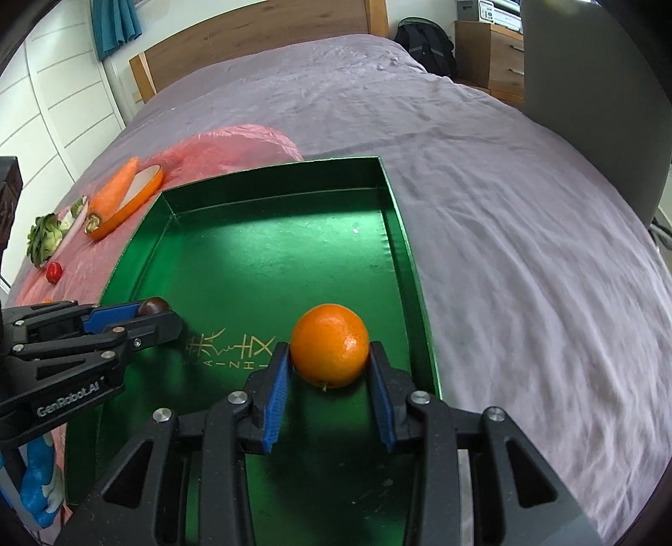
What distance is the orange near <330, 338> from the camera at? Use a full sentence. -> Seen from the camera, the orange near <330, 338> lies at a depth of 0.105 metres.
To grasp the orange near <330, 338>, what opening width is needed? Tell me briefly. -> The orange near <330, 338> is approximately 0.034 metres in width.
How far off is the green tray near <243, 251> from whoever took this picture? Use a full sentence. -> From the viewpoint of this photo, the green tray near <243, 251> is 0.194 metres away.
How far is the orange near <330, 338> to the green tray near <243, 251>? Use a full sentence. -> The real-world distance between the orange near <330, 338> and the green tray near <243, 251> is approximately 0.120 metres.
